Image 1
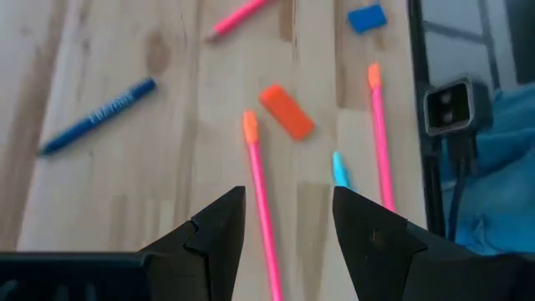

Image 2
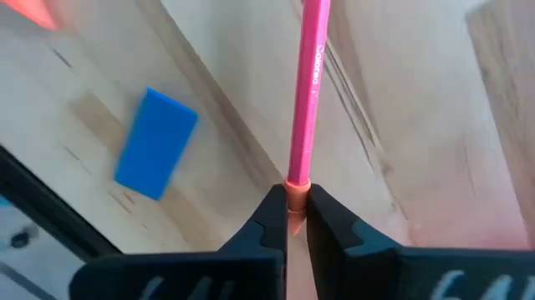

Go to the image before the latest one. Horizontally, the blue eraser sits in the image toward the right.
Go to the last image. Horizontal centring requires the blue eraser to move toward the right.
